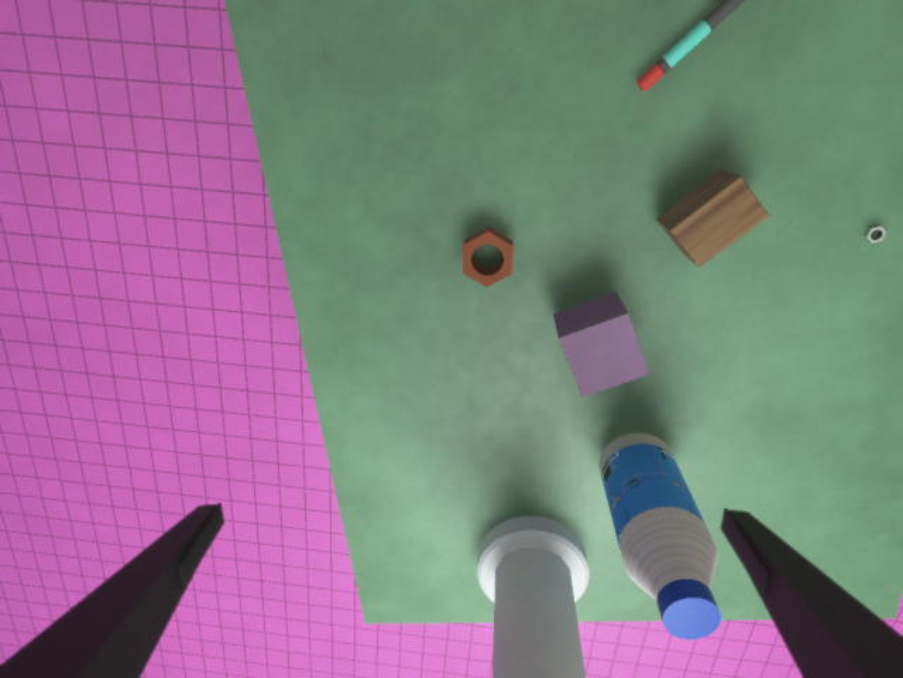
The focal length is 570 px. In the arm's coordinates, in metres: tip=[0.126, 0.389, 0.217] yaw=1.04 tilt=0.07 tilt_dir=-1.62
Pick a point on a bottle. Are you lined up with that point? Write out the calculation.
Bottle: pixel (661, 533)
Going straight down, the gripper lands at: (493, 245)
Gap right in the picture ≈ 0.102 m
Gap up in the picture ≈ -0.149 m
Picture right, in the arm's axes = (cos(yaw), sin(yaw)) = (cos(1.04), sin(1.04)) = (0.506, 0.862)
Picture up, in the arm's axes = (-sin(yaw), cos(yaw)) = (-0.862, 0.506)
Move = gap right × picture right + gap up × picture up = 0.102 × (0.506, 0.862) + (-0.149) × (-0.862, 0.506) = (0.180, 0.013) m
Goal = tip + move = (0.126, 0.389) + (0.180, 0.013) = (0.306, 0.402) m
Length of the move = √(0.180² + 0.013²) = 0.180 m
Lined up (within 0.02 m)? 0.180 ≥ 0.02, so no
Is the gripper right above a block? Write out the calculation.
Block: pixel (600, 343)
Going straight down, the gripper lands at: (493, 245)
Gap right in the picture ≈ 0.068 m
Gap up in the picture ≈ -0.055 m
Picture right, in the arm's axes = (cos(yaw), sin(yaw)) = (cos(1.04), sin(1.04)) = (0.506, 0.862)
Picture up, in the arm's axes = (-sin(yaw), cos(yaw)) = (-0.862, 0.506)
Move = gap right × picture right + gap up × picture up = 0.068 × (0.506, 0.862) + (-0.055) × (-0.862, 0.506) = (0.082, 0.031) m
Goal = tip + move = (0.126, 0.389) + (0.082, 0.031) = (0.208, 0.420) m
Length of the move = √(0.082² + 0.031²) = 0.088 m
Lined up (within 0.02 m)? 0.088 ≥ 0.02, so no
